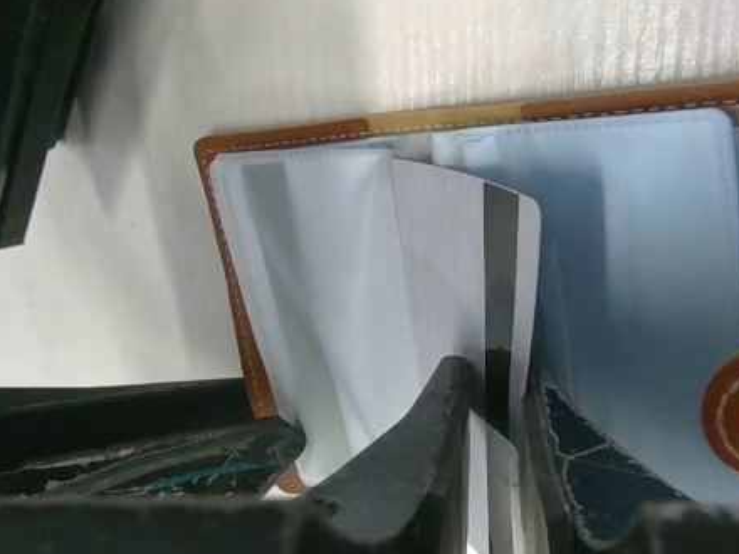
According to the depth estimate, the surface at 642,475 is 80 millimeters from the camera.
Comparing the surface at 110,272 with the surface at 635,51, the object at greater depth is the surface at 110,272.
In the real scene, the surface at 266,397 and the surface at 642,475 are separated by 144 millimeters, point to point.
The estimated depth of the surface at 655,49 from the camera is 117 millimeters.
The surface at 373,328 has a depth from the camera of 177 millimeters.
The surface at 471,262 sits 146 millimeters from the camera.
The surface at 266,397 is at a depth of 211 millimeters.
